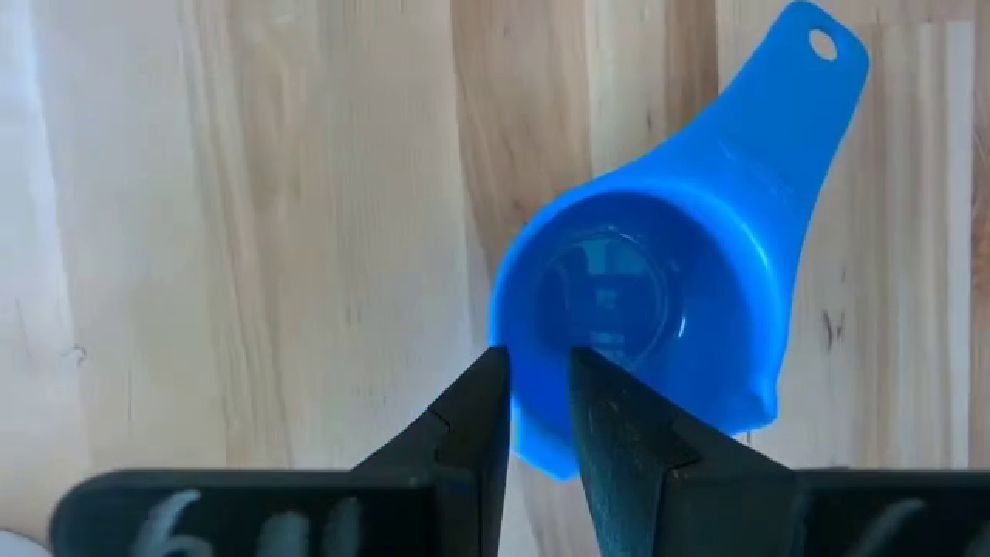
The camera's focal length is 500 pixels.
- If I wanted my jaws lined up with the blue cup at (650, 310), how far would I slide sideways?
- right: 4.1 centimeters
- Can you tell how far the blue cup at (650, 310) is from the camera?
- 16.9 centimeters
